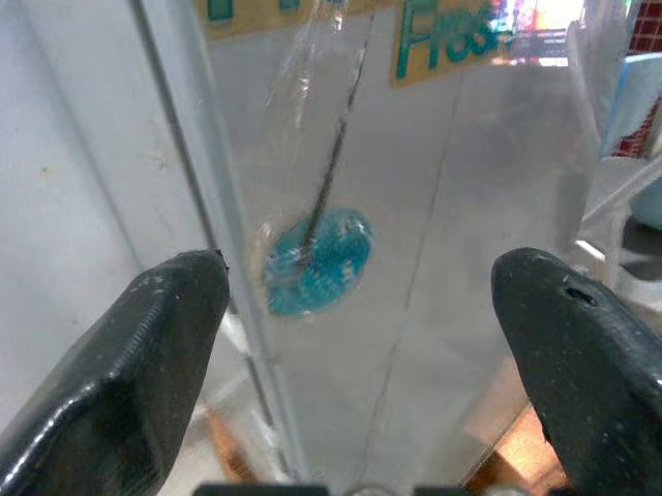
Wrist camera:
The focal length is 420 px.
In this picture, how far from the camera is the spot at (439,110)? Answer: 9.3 inches
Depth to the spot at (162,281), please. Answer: 2.9 inches
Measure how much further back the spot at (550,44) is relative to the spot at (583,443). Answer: 8.6 inches
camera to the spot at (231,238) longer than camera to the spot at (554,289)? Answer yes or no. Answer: yes
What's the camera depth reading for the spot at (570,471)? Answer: 2.9 inches
